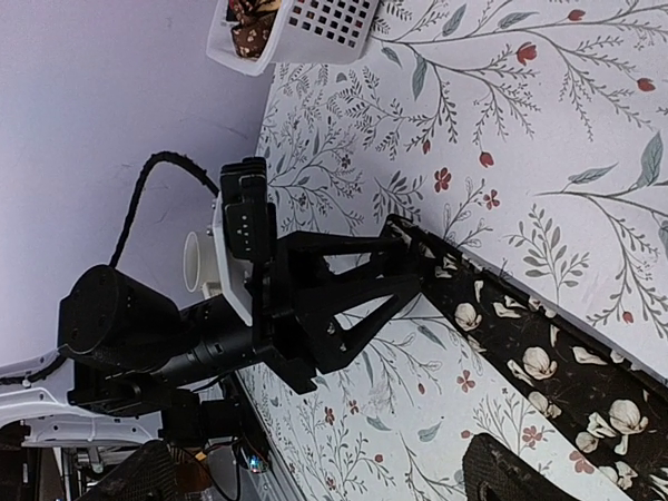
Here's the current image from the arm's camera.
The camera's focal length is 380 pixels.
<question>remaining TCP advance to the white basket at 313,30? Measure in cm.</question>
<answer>27.5 cm.</answer>
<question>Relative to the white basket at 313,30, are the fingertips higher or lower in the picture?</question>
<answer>Lower.</answer>
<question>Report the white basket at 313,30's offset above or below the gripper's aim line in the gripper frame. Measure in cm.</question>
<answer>14.7 cm up.</answer>
